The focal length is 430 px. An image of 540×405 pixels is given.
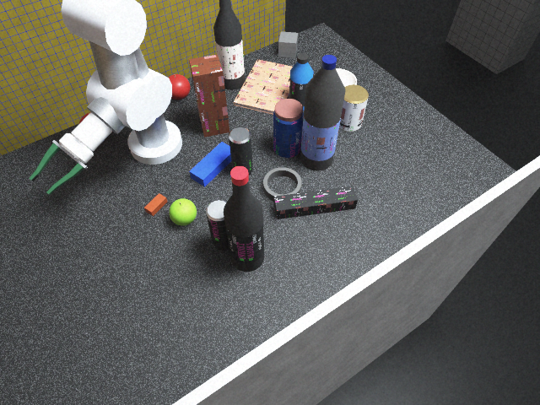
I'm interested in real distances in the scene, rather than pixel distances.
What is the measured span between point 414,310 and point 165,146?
93.4 cm

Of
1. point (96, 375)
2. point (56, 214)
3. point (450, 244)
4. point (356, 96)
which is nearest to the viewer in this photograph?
point (96, 375)

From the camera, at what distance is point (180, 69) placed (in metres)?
1.60

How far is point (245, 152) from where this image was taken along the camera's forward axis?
102.5 cm

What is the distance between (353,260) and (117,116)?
1.966 feet

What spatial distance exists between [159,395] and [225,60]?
0.87 m

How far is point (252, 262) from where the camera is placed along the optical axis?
0.92 m

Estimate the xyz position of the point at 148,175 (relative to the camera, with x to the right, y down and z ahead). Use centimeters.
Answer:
(-31.4, -7.1, 111.1)

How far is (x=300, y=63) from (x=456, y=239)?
0.59m

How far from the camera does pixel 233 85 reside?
1286 mm

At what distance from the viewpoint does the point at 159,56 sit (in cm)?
150.7

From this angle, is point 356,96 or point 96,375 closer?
point 96,375

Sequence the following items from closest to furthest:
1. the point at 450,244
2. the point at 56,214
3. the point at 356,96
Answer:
the point at 450,244 → the point at 56,214 → the point at 356,96

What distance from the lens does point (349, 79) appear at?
1.29 meters

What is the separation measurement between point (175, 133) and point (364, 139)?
20.33 inches

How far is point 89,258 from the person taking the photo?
3.189 ft

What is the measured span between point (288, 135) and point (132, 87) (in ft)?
1.26

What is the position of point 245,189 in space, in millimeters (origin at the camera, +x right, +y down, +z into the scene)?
(-42, -23, 747)

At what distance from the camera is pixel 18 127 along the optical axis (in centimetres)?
138.7

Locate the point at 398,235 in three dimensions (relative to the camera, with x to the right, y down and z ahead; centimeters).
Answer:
(30.1, 7.8, 100.3)

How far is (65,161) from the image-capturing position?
1.14 metres

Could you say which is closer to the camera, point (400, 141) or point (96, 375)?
point (96, 375)

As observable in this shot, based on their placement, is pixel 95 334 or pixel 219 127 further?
pixel 219 127
